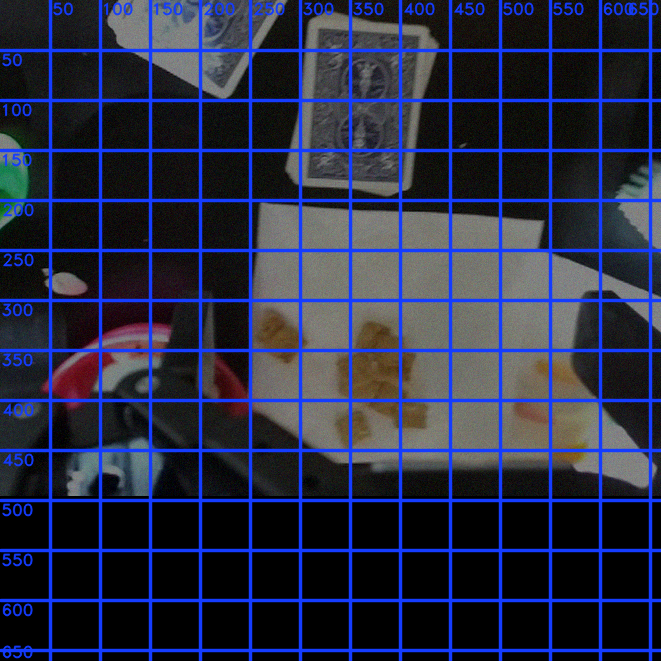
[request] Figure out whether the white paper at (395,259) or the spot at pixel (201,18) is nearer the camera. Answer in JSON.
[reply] {"result": "spot at pixel (201,18)"}
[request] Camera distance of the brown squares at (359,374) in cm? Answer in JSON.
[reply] {"result_cm": 41.5}
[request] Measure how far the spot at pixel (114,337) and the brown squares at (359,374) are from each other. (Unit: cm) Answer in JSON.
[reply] {"result_cm": 14.9}
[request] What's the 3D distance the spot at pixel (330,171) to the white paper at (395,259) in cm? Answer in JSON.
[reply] {"result_cm": 6.5}
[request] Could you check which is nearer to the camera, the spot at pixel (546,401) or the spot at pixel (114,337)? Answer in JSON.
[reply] {"result": "spot at pixel (114,337)"}
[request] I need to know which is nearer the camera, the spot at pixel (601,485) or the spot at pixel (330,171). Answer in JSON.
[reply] {"result": "spot at pixel (601,485)"}
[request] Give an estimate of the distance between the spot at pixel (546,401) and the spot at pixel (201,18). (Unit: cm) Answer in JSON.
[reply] {"result_cm": 31.1}
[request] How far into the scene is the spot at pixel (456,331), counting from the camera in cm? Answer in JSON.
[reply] {"result_cm": 41.8}
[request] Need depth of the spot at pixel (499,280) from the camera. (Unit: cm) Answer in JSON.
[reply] {"result_cm": 41.3}
